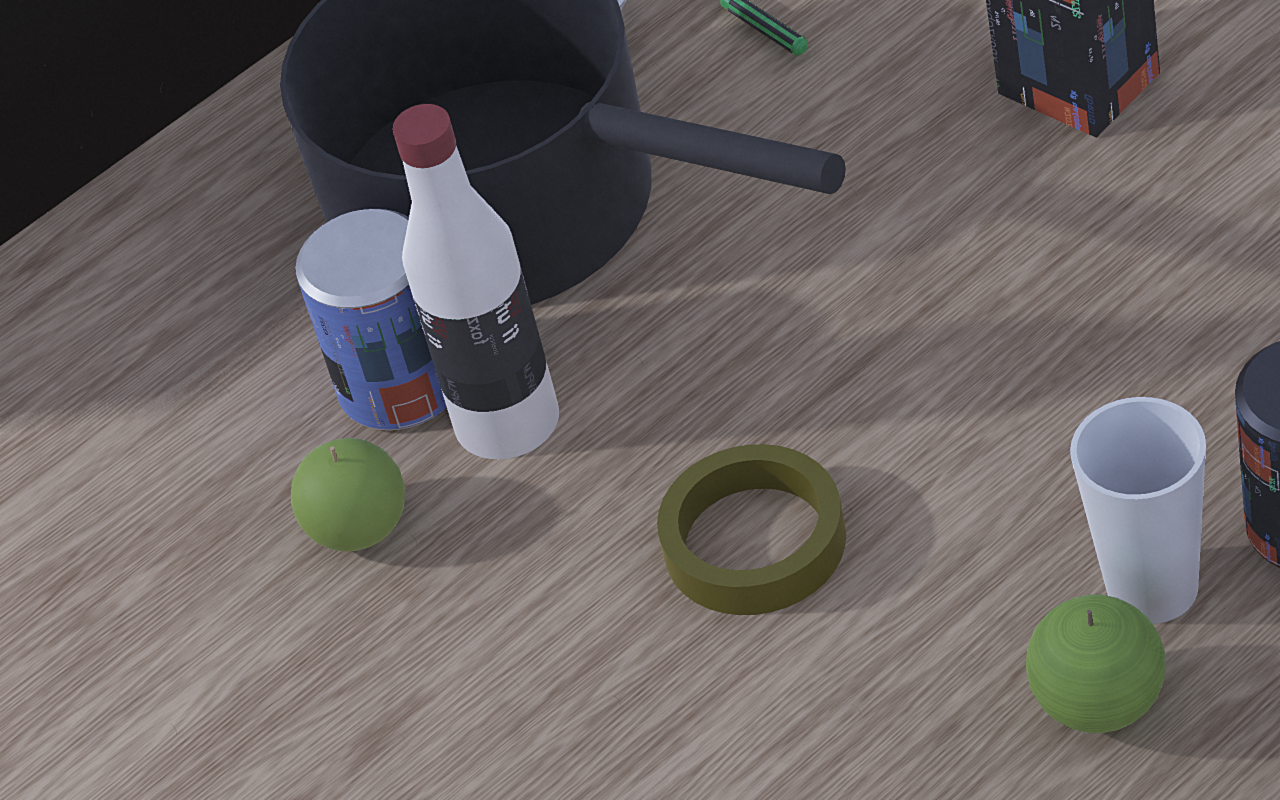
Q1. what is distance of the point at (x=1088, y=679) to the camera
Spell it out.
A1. One hundred eighty-seven centimetres.

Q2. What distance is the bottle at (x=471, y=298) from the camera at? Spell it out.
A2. Two hundred one centimetres.

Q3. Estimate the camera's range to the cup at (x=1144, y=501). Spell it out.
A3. One hundred eighty-seven centimetres.

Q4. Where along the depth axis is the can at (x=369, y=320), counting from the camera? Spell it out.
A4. Two hundred six centimetres.

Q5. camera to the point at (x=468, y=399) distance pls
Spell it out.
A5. Two hundred seven centimetres.

